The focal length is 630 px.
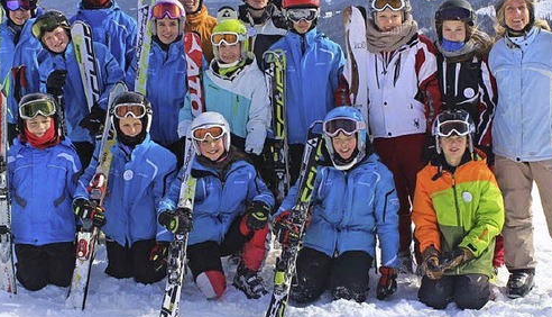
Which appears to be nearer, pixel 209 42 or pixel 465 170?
pixel 465 170

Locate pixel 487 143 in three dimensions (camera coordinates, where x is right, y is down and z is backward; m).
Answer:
(1.61, -0.11, -4.73)

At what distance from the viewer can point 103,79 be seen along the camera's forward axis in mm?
5470

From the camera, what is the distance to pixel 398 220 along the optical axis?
468cm

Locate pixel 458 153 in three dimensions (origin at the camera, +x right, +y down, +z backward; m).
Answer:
(1.28, -0.04, -4.37)

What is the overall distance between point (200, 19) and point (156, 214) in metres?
1.79

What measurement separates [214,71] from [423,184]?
184 centimetres

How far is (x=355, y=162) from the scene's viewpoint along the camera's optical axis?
4555mm

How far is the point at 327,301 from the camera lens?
4541mm

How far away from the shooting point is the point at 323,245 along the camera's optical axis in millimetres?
4653

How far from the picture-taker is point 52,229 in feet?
15.6

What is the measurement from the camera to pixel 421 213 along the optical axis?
4.45m

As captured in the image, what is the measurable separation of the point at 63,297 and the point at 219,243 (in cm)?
117

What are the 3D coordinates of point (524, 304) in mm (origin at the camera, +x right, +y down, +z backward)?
(1753, 1025, -4402)

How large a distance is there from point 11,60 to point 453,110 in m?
3.78

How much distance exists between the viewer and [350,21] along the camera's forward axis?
4.91m

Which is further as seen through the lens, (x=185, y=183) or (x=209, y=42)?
(x=209, y=42)

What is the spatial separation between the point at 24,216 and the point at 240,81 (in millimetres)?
1907

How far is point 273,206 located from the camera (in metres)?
4.68

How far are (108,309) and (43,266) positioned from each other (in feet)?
2.34
